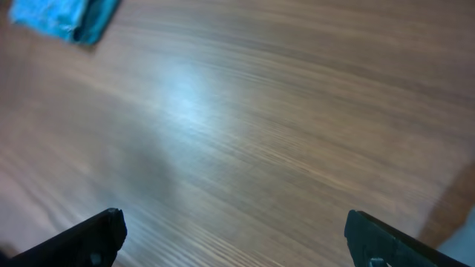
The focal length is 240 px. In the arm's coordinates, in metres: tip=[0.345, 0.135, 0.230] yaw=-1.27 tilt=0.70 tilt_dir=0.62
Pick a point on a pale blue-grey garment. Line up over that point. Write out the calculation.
Pale blue-grey garment: pixel (457, 248)
Spot straight below the gripper: (282, 198)
Error right in the picture ≈ 0.186 m
Error up in the picture ≈ -0.049 m
Picture right, in the arm's axes = (cos(yaw), sin(yaw)) = (cos(-1.27), sin(-1.27)) = (0.296, -0.955)
Picture up, in the arm's axes = (-sin(yaw), cos(yaw)) = (0.955, 0.296)
Move = error right × picture right + error up × picture up = 0.186 × (0.296, -0.955) + (-0.049) × (0.955, 0.296) = (0.008, -0.192) m
Goal = tip + move = (0.345, 0.135) + (0.008, -0.192) = (0.353, -0.057) m
Distance to move = √(0.008² + (-0.192)²) = 0.192 m
Lined up already (within 0.02 m)? 0.192 ≥ 0.02, so no
